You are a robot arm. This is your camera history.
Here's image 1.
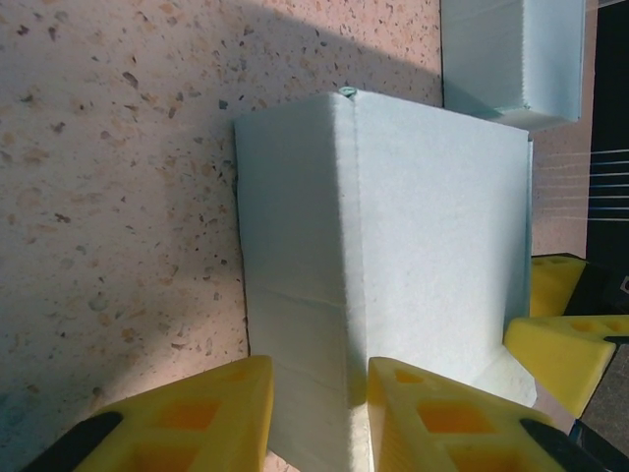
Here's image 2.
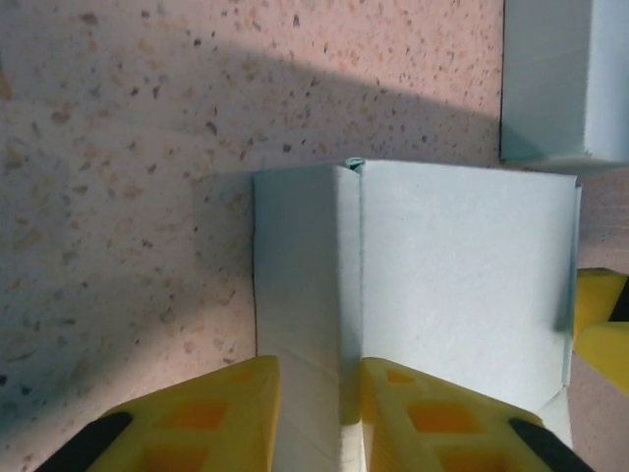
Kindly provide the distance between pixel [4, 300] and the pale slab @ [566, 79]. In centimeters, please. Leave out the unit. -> 23.1
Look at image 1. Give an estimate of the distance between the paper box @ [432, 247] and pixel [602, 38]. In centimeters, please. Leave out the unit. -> 73.0
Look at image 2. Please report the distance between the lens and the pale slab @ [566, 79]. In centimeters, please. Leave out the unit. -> 18.2
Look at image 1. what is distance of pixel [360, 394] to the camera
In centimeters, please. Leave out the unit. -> 9.2
